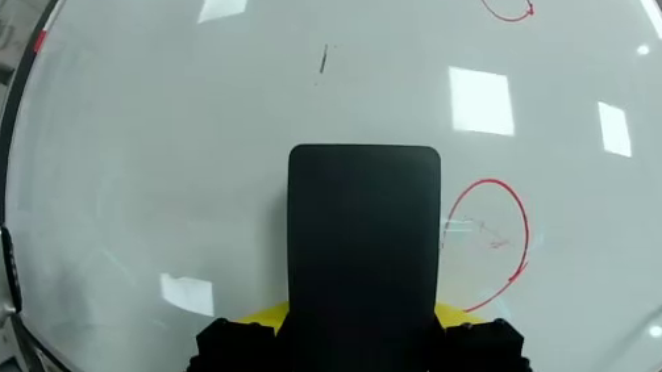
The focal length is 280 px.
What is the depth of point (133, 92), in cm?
12.2
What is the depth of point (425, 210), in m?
0.083
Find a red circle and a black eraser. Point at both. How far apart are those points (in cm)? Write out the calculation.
Red circle: at (490, 230), depth ≈ 11.8 cm
Black eraser: at (363, 281), depth ≈ 8.3 cm
Gap in the image plane ≈ 6.1 cm
Depth gap = 11.8 − 8.3 = 3.5 cm
Distance = √(gap in the image plane² + depth gap²) = √(6.1² + 3.5²) = 7.0 cm
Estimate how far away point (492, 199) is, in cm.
11.8
